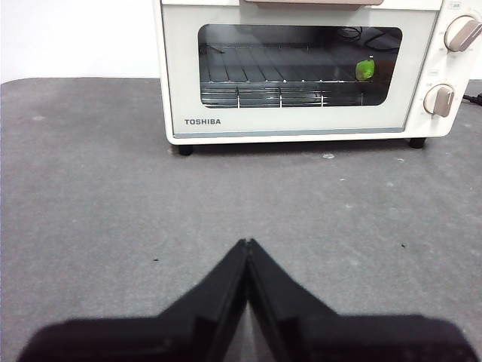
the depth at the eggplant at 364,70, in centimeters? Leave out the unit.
39.7
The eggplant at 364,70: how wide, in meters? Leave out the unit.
0.022
